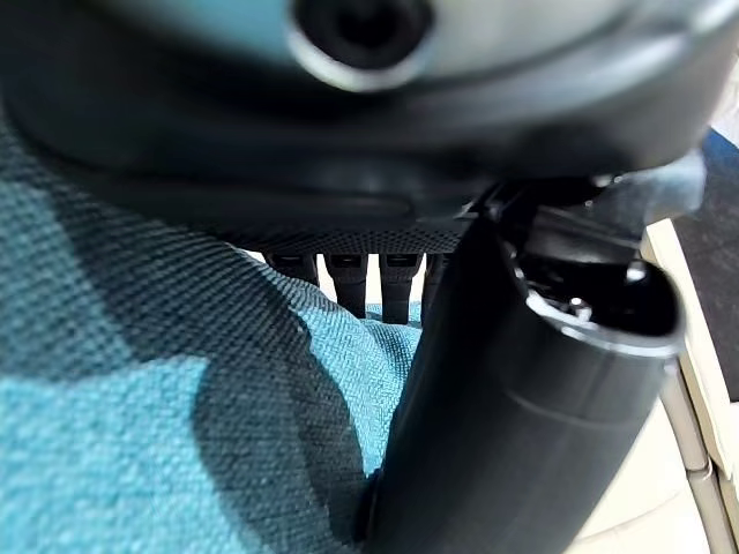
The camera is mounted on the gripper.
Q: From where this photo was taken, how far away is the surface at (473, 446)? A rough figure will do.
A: About 3 inches.
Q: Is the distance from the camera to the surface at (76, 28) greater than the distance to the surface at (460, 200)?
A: no
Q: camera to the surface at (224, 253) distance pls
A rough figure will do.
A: Estimated at 3 inches.
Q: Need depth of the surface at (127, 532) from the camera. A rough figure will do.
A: The camera is 2 inches from the surface at (127, 532).
